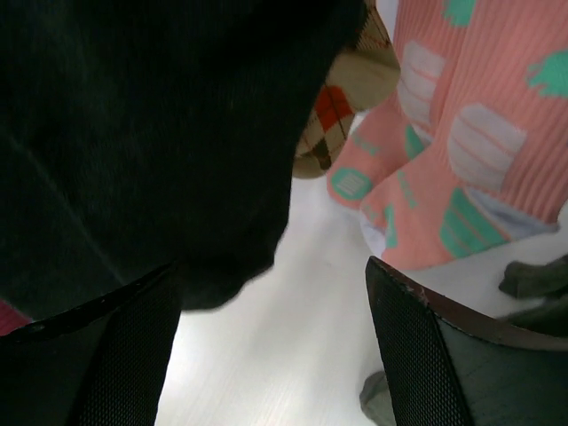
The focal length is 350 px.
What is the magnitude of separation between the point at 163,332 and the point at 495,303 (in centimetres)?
39.2

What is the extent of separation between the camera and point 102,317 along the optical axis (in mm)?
83

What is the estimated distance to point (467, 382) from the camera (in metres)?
0.069

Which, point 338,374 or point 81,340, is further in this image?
point 338,374

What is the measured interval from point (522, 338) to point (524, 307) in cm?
38.9

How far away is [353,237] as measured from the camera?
0.447 meters

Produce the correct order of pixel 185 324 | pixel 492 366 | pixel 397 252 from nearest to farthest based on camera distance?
pixel 492 366
pixel 397 252
pixel 185 324

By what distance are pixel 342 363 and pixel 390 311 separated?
0.297 meters

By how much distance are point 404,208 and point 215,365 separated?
27.2 cm

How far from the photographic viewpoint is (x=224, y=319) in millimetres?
420

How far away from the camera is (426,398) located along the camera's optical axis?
88 millimetres

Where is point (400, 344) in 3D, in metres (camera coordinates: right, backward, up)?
(0.036, -0.106, -0.039)

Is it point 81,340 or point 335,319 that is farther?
point 335,319

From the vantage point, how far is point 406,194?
302 mm

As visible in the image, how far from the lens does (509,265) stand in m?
0.396

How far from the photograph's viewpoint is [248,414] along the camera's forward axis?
37.0 centimetres

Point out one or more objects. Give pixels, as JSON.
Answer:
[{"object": "tan checked sock", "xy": [342, 106]}]

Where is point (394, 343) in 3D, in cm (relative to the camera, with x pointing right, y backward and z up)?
(3.6, -11.1, -4.1)
